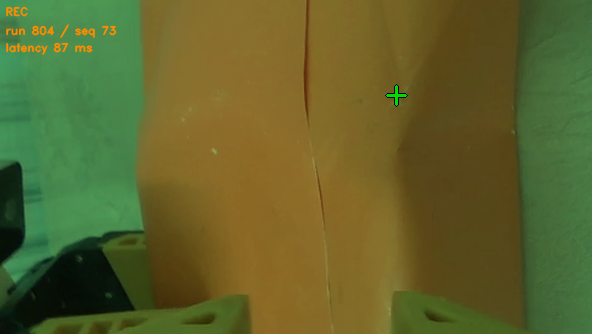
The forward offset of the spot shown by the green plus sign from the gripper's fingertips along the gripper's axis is 0.055 m.
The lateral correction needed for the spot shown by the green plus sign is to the right.
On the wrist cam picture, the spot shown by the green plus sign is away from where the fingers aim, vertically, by 0.024 m up.
